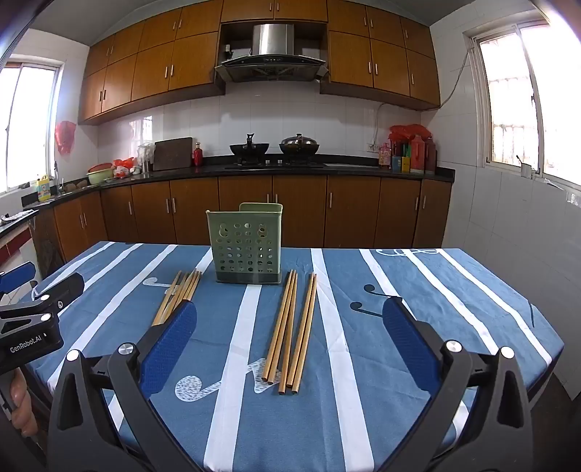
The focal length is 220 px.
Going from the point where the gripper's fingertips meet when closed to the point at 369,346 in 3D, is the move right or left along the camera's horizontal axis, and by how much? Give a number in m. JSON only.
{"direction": "right", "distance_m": 0.107}

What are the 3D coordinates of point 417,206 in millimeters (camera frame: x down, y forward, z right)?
(-242, 1610, 1029)

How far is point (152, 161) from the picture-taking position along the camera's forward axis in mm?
1818

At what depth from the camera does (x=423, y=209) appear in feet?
5.316

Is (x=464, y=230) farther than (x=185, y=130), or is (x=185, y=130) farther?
(x=185, y=130)

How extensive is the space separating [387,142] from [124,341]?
235.5cm

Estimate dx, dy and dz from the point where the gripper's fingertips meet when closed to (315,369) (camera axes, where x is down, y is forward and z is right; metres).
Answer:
(0.127, 0.110, 0.030)

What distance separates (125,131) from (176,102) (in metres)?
0.685

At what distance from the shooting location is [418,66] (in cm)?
136.2

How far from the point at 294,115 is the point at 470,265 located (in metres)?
1.874

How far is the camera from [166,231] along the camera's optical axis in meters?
1.560

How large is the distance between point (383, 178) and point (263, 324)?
1524 mm

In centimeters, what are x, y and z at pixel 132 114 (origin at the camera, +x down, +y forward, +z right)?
(-129.3, 168.3, -168.7)

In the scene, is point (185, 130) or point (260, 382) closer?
point (260, 382)

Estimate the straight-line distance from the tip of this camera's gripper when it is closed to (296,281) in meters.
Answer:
0.302

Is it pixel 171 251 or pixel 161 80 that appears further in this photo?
pixel 161 80

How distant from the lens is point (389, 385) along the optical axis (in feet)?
0.669

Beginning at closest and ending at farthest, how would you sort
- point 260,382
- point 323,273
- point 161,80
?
point 260,382 < point 323,273 < point 161,80

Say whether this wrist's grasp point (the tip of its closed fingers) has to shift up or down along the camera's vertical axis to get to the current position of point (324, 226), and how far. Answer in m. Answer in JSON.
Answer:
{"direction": "up", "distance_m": 0.106}

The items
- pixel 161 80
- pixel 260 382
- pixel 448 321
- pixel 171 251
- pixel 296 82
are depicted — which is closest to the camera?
pixel 260 382

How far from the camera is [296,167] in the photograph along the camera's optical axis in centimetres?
152.1

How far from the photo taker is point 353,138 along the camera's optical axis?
1948mm

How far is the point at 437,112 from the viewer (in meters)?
1.578

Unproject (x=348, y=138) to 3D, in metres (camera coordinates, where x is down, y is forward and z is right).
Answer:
(-0.925, 1.946, 0.553)

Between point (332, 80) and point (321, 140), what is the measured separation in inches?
24.05

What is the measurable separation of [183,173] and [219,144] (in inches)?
22.58

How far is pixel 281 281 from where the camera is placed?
43.3cm
